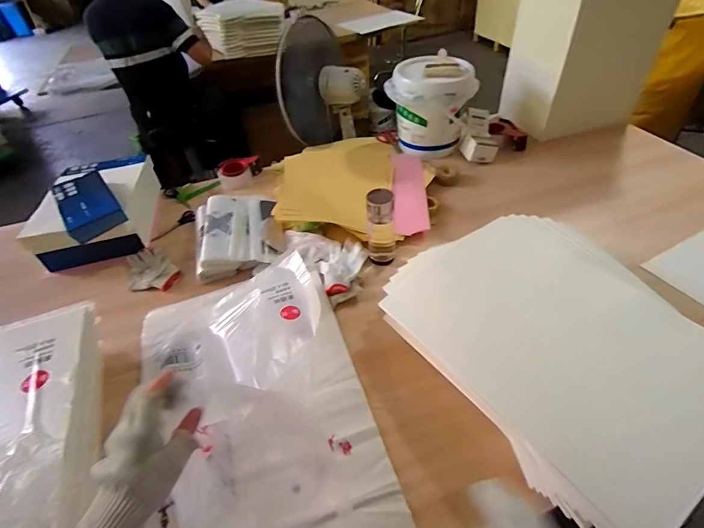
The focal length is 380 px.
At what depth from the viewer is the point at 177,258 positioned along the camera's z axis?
1.004 meters

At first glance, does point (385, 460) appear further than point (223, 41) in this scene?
No

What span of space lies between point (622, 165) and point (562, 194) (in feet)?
0.842

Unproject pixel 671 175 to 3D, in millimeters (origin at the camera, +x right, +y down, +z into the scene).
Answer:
(930, -259, 1113)

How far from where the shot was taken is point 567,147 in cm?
126.8

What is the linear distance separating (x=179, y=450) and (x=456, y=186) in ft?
3.247

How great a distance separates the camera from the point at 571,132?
1304mm

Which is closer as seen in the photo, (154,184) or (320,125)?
(154,184)

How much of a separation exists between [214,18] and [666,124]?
2.463 m

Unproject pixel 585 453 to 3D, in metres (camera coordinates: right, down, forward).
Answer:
(0.338, 0.275, 0.554)

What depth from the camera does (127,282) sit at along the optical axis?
0.952 metres

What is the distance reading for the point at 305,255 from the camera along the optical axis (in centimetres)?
97.5

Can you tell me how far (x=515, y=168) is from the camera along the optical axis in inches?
47.27

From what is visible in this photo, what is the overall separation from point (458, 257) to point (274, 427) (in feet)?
1.624

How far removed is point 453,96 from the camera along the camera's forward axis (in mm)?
1145

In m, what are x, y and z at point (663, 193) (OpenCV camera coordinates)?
(0.864, -0.195, 1.060)

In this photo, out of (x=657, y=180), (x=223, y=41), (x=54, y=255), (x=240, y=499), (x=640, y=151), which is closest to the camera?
(x=240, y=499)

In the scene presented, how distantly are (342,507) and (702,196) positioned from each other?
3.921ft

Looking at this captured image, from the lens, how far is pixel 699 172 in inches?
43.93

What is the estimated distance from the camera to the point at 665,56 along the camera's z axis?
180.7cm

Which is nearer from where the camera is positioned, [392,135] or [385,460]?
[385,460]

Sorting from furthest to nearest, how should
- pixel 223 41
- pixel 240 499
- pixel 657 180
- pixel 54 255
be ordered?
pixel 223 41
pixel 657 180
pixel 54 255
pixel 240 499

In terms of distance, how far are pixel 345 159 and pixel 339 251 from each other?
46.5 centimetres
